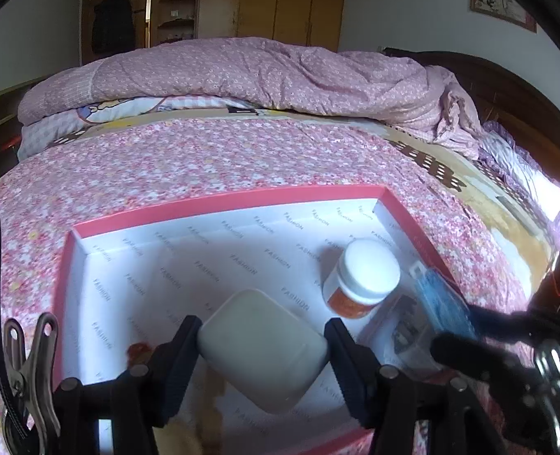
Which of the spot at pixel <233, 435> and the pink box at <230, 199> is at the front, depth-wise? The spot at pixel <233, 435>
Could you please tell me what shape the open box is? The open box is rectangular.
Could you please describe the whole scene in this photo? An open box with a pink rim and a white, printed interior sits on a bed with a pink speckled cover, holding a small bottle and a few other items. Black gripper fingers are holding a white-topped object over the box. Folded pink bedding lies further back, with wooden furniture behind the bed.
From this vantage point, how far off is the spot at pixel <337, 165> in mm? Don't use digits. Three hundred seventy millimetres
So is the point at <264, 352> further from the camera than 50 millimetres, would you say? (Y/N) Y
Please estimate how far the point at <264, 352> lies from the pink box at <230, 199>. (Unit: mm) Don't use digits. One hundred twenty-eight millimetres
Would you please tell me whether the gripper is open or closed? Closed around a white-topped object.
